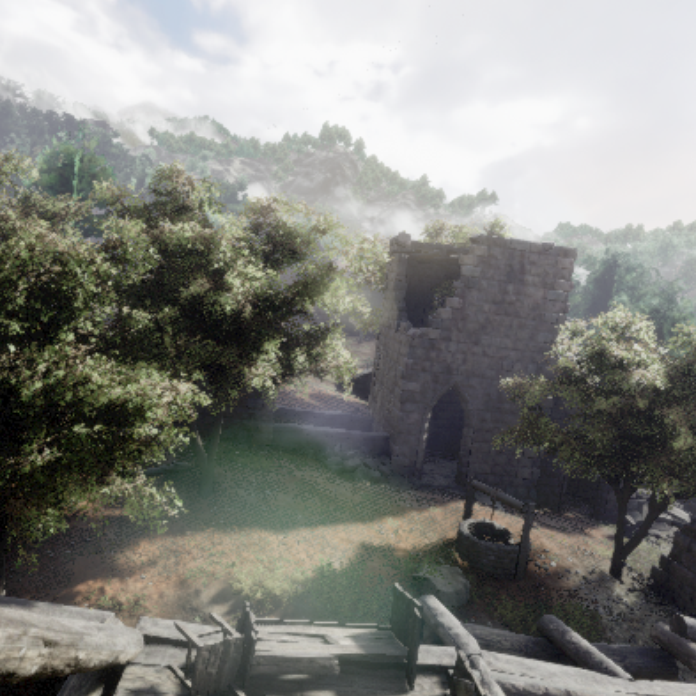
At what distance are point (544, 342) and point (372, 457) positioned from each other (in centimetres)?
803

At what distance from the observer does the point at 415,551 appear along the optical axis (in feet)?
50.7

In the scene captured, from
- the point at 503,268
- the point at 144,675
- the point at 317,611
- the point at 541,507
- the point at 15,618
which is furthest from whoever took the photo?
the point at 541,507

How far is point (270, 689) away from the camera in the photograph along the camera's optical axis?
22.0 feet

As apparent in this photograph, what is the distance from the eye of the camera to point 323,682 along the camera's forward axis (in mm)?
6987

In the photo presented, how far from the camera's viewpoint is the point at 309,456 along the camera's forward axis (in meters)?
21.6

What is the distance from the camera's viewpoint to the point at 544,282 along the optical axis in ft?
71.6

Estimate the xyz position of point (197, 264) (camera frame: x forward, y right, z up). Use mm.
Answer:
(12263, -3268, 1790)

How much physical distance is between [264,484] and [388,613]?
19.8 feet

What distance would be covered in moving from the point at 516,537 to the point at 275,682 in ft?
39.8

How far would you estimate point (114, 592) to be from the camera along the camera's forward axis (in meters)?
11.7

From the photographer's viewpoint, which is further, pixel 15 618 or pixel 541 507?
pixel 541 507

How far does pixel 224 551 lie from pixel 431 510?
7361 mm

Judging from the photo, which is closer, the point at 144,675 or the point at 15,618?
the point at 15,618

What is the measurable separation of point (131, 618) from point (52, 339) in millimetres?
5878

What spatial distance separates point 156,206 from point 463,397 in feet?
43.6

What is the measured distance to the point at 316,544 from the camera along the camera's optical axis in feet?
46.7

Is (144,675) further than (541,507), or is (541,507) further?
(541,507)

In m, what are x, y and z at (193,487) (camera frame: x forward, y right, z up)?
(15.83, -4.33, -3.95)

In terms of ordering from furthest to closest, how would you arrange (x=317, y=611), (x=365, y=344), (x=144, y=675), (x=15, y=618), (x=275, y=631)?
(x=365, y=344) → (x=317, y=611) → (x=275, y=631) → (x=144, y=675) → (x=15, y=618)

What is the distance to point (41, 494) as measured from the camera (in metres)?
7.92

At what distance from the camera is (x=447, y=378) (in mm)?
21690

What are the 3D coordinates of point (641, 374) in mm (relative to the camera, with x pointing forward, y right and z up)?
(13951, 7183, -668)
